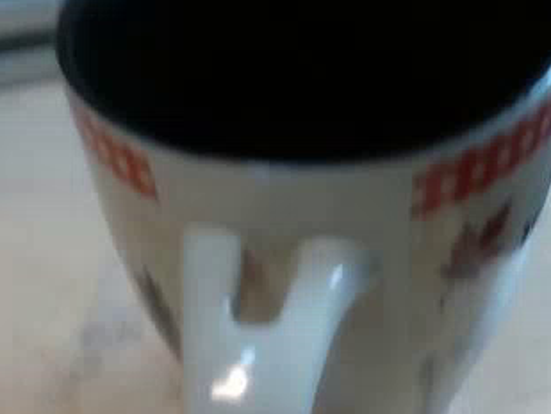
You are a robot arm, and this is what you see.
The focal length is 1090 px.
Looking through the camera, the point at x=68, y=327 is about 26.9cm away.
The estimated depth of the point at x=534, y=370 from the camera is 24.7cm.
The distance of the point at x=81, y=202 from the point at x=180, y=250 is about 15.0cm.
